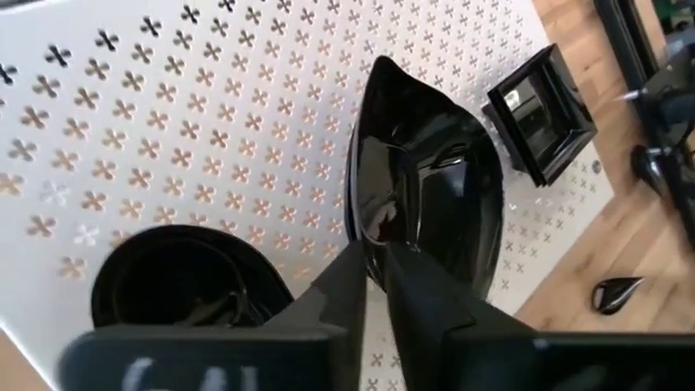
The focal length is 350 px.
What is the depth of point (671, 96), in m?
0.578
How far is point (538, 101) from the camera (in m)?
0.209
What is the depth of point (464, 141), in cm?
16.4
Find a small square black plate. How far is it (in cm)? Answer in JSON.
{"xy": [536, 112], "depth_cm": 20.8}
